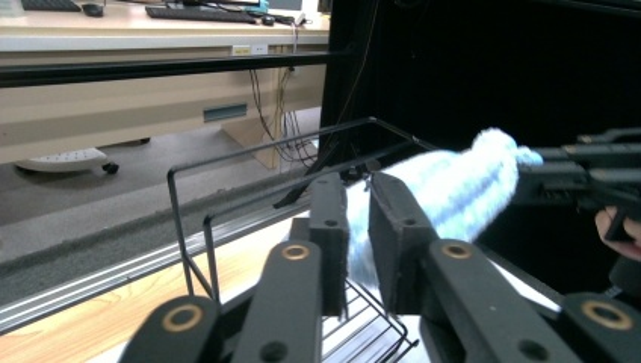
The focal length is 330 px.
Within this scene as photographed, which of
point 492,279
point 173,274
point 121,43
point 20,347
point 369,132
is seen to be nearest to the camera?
point 492,279

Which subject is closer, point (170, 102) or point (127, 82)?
point (127, 82)

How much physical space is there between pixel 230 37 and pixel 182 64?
17.53 inches

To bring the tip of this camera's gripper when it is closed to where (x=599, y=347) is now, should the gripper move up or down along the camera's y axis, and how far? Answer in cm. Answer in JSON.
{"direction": "down", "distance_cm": 1.8}

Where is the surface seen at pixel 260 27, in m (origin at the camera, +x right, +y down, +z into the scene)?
(-0.264, -0.673, 1.431)

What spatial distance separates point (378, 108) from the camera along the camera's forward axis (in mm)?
1541

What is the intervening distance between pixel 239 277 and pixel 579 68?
1.124 metres

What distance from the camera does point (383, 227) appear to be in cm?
8.9

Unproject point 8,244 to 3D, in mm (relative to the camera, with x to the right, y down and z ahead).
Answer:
(-1149, 230, 1198)

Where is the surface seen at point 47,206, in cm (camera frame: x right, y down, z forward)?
(-115.9, 10.5, 138.0)

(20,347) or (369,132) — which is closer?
(20,347)

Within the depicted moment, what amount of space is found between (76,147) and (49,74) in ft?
1.717

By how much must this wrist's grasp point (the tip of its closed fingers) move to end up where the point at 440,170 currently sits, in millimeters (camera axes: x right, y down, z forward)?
(58, -14, 72)

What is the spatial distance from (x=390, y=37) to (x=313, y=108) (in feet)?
2.421

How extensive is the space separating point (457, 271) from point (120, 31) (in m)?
1.340

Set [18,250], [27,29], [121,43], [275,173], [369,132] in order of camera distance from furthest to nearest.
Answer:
[275,173], [369,132], [18,250], [121,43], [27,29]

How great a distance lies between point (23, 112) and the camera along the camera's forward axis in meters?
1.046

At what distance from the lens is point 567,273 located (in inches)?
42.63

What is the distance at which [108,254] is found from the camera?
1.220m

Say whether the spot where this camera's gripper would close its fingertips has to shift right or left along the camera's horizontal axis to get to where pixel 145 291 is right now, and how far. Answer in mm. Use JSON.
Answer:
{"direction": "left", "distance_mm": 250}

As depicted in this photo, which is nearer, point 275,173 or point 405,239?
point 405,239

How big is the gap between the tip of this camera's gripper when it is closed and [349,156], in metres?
1.548

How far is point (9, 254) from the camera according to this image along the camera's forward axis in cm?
116.4

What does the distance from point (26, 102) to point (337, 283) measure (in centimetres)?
137.2

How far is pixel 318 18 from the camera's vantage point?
1.835 metres

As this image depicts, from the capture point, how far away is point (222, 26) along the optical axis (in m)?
1.344

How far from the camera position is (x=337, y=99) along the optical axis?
4.837ft
